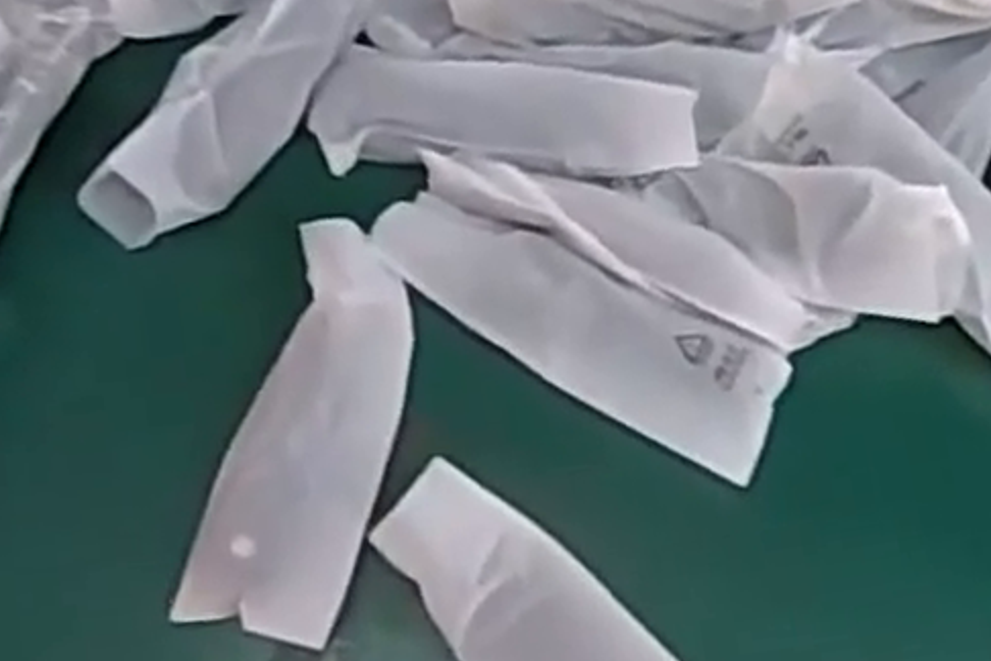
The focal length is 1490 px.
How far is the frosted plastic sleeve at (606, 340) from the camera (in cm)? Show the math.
Edge pixels: (374, 224), (770, 425)
True span ≈ 16.2 cm
Apparent span = √((770 - 374)² + (425 - 224)²) = 444 px
Depth = focal length · true span / apparent span = 1490 · 16.2 / 444 = 54.4 cm
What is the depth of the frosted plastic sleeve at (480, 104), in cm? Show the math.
Edge pixels: (310, 108), (693, 116)
True span ≈ 14.5 cm
Apparent span = √((693 - 310)² + (116 - 108)²) = 383 px
Depth = focal length · true span / apparent span = 1490 · 14.5 / 383 = 56.4 cm
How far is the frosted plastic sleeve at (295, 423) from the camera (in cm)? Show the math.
Edge pixels: (373, 244), (246, 630)
True span ≈ 14.6 cm
Apparent span = √((373 - 246)² + (630 - 244)²) = 406 px
Depth = focal length · true span / apparent span = 1490 · 14.6 / 406 = 53.6 cm
